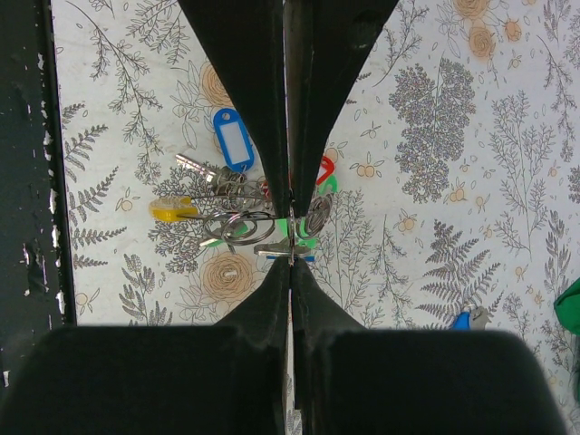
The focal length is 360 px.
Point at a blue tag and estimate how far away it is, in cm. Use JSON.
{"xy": [230, 129], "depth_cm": 26.4}
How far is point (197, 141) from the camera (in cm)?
26.2
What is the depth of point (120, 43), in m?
0.243
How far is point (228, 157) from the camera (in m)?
0.264
